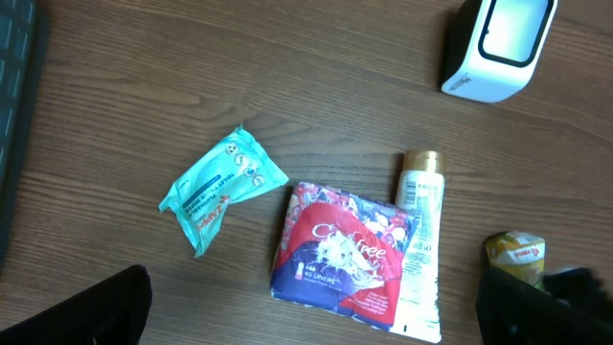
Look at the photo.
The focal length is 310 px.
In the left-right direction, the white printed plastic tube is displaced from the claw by 13 cm right.
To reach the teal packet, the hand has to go left.
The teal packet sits 33 cm from the camera.
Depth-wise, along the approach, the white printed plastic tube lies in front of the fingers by 23 cm.
